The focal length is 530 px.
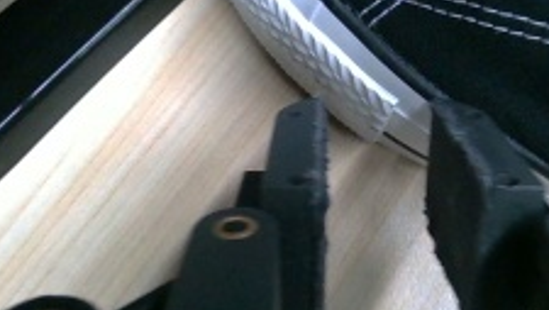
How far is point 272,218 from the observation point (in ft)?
0.244

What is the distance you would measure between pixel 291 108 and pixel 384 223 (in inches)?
1.96

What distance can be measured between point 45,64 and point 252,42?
2.18 inches

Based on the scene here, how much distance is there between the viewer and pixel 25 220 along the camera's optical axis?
0.141m

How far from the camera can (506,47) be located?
0.098 metres

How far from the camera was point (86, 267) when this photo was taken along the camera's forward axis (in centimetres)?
13.5

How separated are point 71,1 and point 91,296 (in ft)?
0.261

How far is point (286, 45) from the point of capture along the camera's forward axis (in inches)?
4.82

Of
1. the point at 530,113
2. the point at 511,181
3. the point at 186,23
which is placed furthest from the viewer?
the point at 186,23

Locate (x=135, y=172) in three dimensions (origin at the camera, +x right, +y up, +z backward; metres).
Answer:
(-0.036, -0.004, -0.143)

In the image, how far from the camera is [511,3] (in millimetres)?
96

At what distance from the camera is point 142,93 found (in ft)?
0.497

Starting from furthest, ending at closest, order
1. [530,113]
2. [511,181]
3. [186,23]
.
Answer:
1. [186,23]
2. [530,113]
3. [511,181]

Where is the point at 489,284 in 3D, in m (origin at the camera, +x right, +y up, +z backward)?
(0.031, -0.018, -0.074)

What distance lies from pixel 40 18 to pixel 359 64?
3.63 inches

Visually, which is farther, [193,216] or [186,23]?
[186,23]

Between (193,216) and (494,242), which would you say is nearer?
(494,242)

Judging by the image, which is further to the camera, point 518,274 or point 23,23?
point 23,23

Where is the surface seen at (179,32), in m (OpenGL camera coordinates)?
(-0.028, 0.036, -0.158)

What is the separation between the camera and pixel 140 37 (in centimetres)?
15.7

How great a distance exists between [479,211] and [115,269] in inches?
3.68

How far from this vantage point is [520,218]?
2.73 inches
